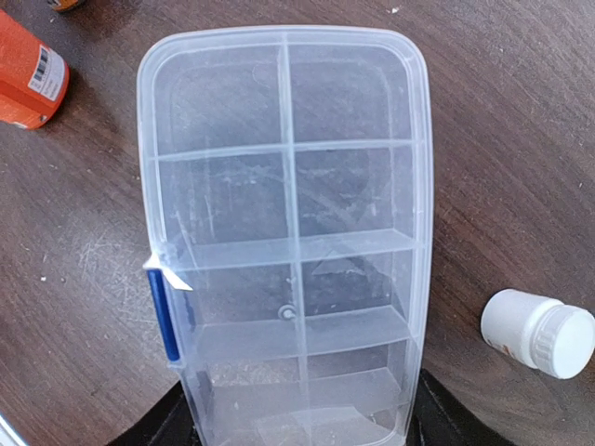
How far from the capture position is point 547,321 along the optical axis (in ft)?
0.318

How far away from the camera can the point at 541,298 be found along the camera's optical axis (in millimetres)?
112

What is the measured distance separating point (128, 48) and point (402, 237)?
186mm

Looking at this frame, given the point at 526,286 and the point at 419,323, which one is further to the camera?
the point at 526,286

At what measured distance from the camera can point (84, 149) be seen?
0.150 m

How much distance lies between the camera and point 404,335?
3.45 inches

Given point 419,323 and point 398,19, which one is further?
point 398,19

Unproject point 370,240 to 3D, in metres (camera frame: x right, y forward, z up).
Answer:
(0.019, 0.085, -0.005)

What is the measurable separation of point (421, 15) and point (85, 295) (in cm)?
25.5

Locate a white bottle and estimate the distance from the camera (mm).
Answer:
(536, 333), 99 mm

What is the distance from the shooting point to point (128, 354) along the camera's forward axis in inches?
5.68

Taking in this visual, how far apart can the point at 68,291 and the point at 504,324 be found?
23.3 cm

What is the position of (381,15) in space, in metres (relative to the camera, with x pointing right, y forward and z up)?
(0.046, 0.152, 0.119)

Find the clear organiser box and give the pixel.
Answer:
[284, 185]

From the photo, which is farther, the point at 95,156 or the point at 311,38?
the point at 95,156

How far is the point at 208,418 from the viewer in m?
0.079

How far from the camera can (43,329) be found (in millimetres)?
145

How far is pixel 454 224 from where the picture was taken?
0.146m

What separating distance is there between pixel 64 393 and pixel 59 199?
12.6cm
